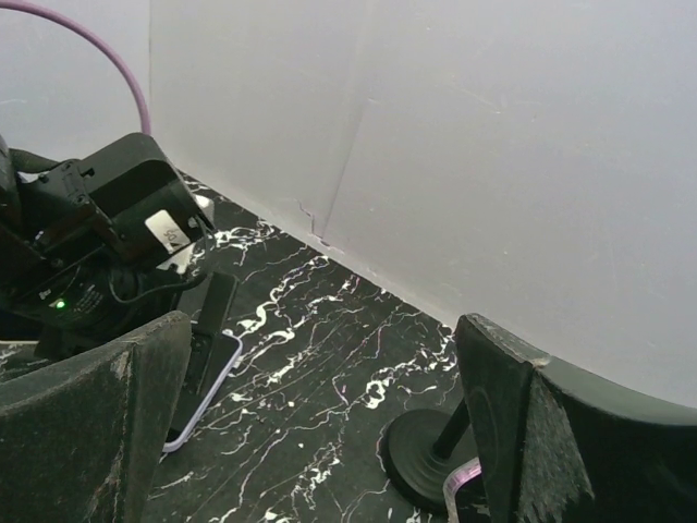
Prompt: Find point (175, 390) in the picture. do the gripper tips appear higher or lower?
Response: Higher.

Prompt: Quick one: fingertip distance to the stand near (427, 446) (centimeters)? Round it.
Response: Approximately 38 centimeters.

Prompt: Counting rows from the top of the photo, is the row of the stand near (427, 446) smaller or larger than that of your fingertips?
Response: Larger.

